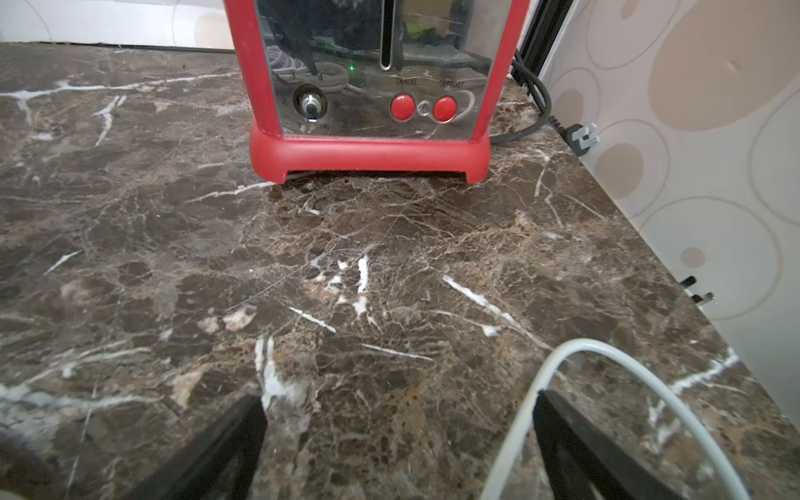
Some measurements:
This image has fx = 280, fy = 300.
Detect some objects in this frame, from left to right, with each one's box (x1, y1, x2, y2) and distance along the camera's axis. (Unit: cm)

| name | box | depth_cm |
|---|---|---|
| red toaster | [225, 0, 529, 183] | 16.6 |
| white cable | [480, 339, 750, 500] | 13.5 |
| black power cord | [489, 53, 553, 145] | 34.9 |

